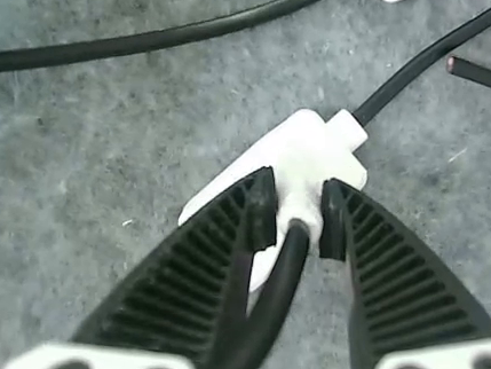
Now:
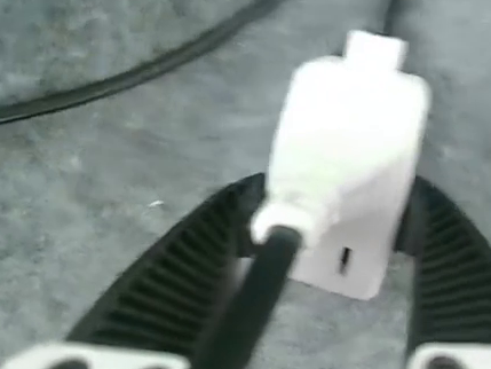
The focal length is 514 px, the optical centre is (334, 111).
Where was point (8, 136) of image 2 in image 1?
[8, 168]
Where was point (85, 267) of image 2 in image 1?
[63, 284]
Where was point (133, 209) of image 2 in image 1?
[108, 228]
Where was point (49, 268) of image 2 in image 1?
[31, 287]
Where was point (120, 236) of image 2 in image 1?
[96, 254]
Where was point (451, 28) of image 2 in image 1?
[360, 73]
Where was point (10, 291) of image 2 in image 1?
out of view
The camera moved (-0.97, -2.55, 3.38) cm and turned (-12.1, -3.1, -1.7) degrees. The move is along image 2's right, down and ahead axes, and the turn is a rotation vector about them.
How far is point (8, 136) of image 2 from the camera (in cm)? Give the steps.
Same point in image 1: (8, 168)
Lens distortion: small
Without the rotation = (8, 168) rotated by (12.1, 3.1, 1.7) degrees = (46, 50)
Shift in y = 50 − 136 = -86 px
Pixels from centre = 50 − 111 = -61 px
Depth = (focal length × move down − pixels from centre × move ahead) ÷ shift = (514 × (-2.55) − (-61) × 3.38) ÷ (-86) = (-1310.7 − (-206.18)) ÷ (-86) = -1104.52 ÷ (-86) = 12.8 cm
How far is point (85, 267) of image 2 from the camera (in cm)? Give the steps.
Same point in image 1: (63, 284)
Lens distortion: small
Without the rotation = (63, 284) rotated by (12.1, 3.1, 1.7) degrees = (105, 160)
Shift in y = 160 − 267 = -107 px
Pixels from centre = 160 − 111 = 49 px
Depth = (focal length × move down − pixels from centre × move ahead) ÷ shift = (514 × (-2.55) − 49 × 3.38) ÷ (-107) = (-1310.7 − 165.62) ÷ (-107) = -1476.32 ÷ (-107) = 13.8 cm
